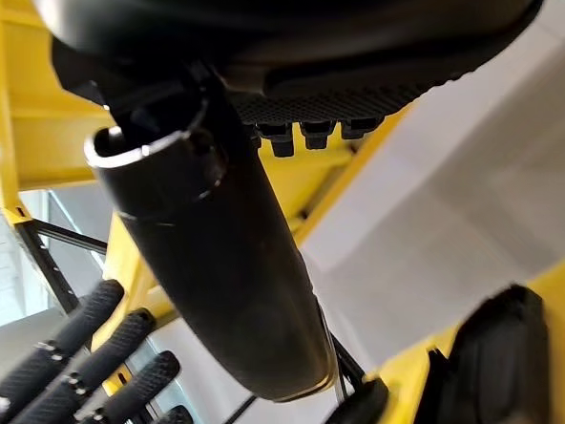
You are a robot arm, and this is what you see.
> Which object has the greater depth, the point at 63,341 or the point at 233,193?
The point at 63,341
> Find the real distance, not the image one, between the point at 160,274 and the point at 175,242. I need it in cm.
1.0 cm
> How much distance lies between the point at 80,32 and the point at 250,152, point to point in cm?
3.2 cm
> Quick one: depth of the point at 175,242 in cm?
5.6 cm
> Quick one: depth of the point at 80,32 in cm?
4.6 cm
